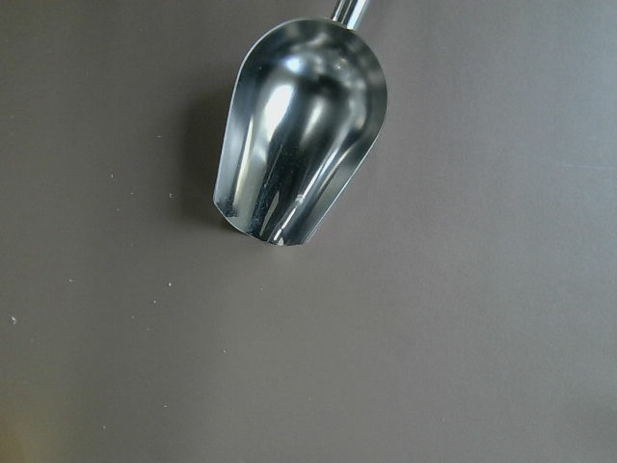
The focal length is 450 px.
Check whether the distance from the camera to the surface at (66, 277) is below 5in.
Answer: no
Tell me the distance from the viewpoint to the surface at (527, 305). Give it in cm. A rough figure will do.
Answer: 33cm
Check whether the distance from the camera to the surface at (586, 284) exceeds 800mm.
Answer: no
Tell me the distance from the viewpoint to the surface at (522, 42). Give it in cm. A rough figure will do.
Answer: 33cm
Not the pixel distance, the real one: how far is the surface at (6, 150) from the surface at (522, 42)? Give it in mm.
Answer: 384mm
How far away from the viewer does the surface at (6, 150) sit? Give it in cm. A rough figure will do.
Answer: 32cm
